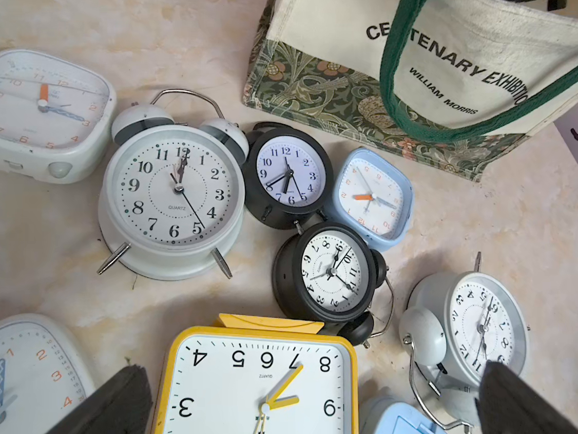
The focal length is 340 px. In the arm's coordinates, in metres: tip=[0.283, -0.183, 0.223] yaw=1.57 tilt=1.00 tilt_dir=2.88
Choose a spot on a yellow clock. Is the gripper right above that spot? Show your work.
Yellow clock: pixel (254, 413)
Going straight down, the gripper lands at: (213, 385)
Offset right in the image ≈ 0.032 m
Offset up in the image ≈ -0.017 m
Image right, in the arm's axes = (cos(yaw), sin(yaw)) = (cos(1.57), sin(1.57)) = (0.001, 1.000)
Image up, in the arm's axes = (-sin(yaw), cos(yaw)) = (-1.000, 0.001)
Move = offset right * image right + offset up * image up = 0.032 * (0.001, 1.000) + (-0.017) * (-1.000, 0.001) = (0.017, 0.032) m
Goal = tip + move = (0.283, -0.183) + (0.017, 0.032) = (0.300, -0.151) m
Distance to move = sqrt(0.017^2 + 0.032^2) = 0.036 m
Lined up (within 0.02 m)? 0.036 >= 0.02, so no
